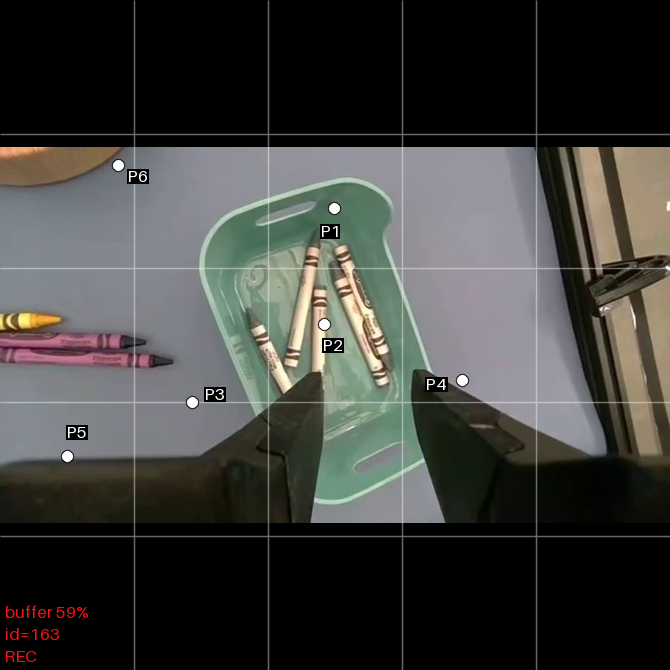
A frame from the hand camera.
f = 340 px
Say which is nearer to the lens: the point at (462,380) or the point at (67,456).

point at (67,456)

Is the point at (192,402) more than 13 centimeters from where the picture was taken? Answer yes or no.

Yes.

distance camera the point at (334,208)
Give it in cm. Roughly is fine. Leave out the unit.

20

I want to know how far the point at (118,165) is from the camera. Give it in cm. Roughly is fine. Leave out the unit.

20

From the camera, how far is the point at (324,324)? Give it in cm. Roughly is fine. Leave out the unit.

23

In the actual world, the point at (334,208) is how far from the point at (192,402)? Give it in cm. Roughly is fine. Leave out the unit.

15

